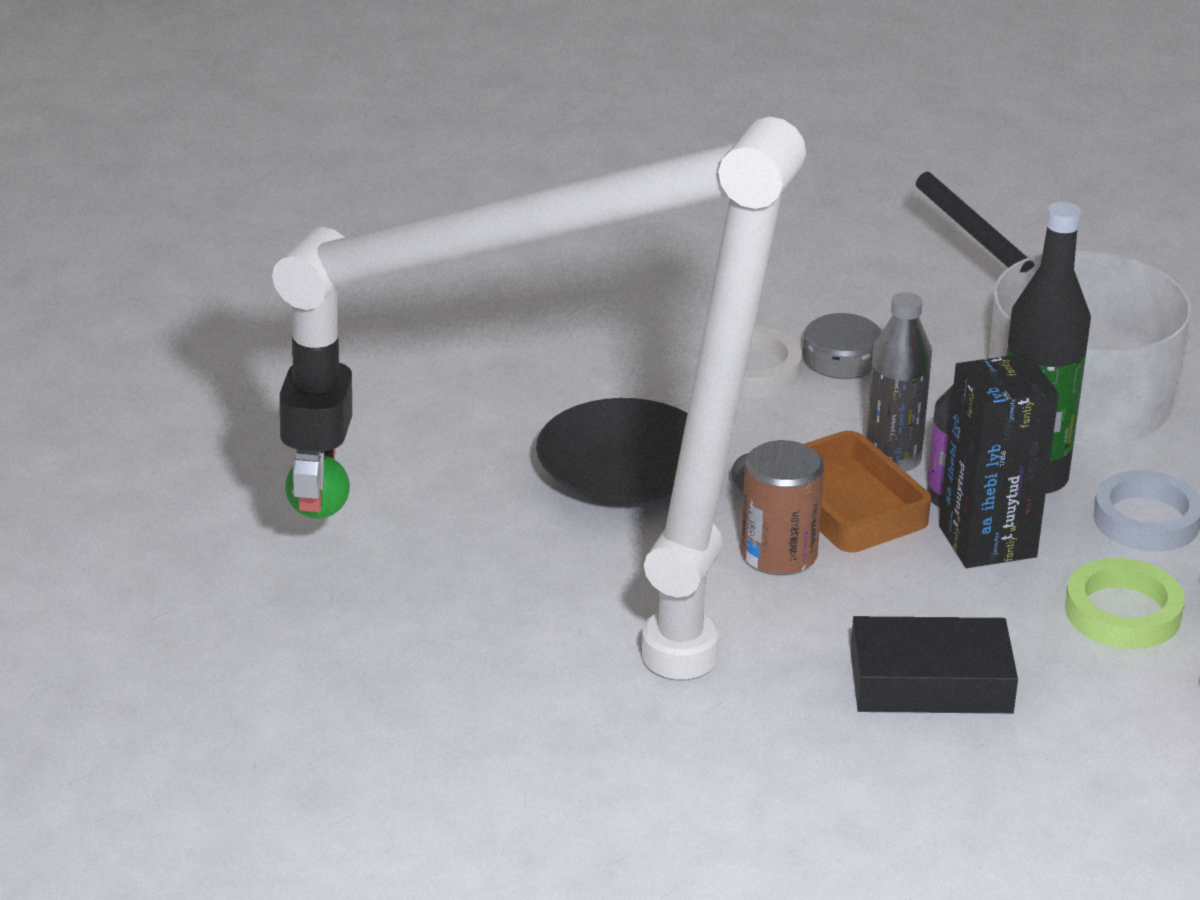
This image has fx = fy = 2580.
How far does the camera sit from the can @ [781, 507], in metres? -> Approx. 2.40m
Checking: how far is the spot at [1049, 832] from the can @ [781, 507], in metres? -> Approx. 0.41m
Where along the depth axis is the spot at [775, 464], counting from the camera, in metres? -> Approx. 2.41m
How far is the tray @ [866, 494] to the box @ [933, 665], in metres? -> Approx. 0.32m
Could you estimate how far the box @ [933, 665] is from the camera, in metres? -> Approx. 2.28m
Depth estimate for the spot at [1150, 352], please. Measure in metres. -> Approx. 2.58m
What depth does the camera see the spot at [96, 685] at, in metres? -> Approx. 2.30m
